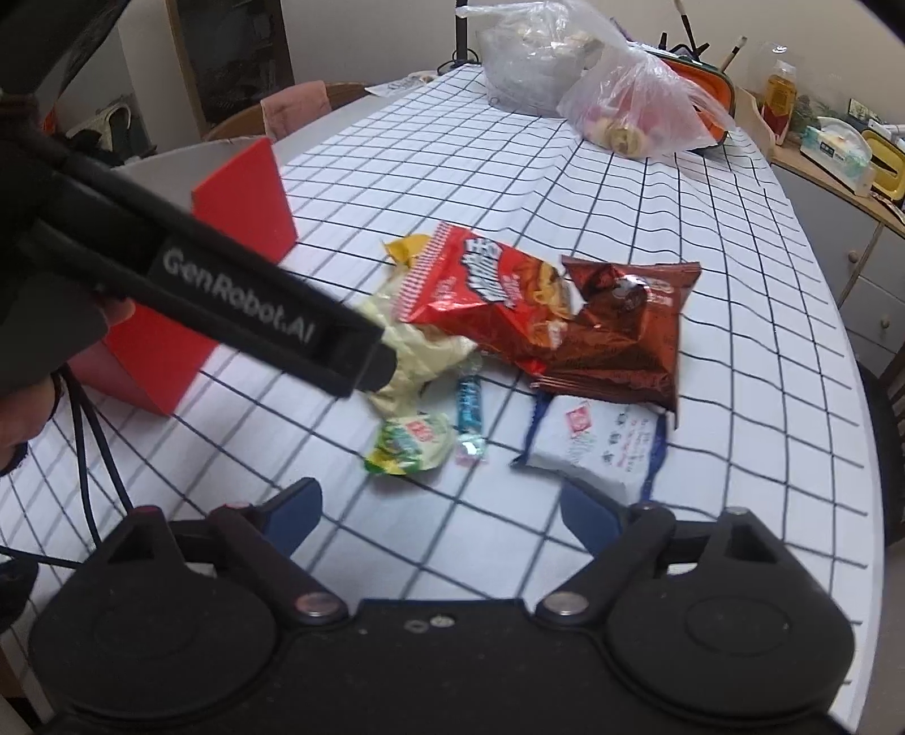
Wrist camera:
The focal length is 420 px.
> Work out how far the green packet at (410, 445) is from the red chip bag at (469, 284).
My estimate is 9.2 centimetres.
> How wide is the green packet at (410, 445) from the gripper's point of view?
Somewhere near 4.3 centimetres.
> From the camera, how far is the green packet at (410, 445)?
About 20.8 centimetres from the camera.
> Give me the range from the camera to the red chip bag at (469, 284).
The camera is 22.6 centimetres from the red chip bag at (469, 284).
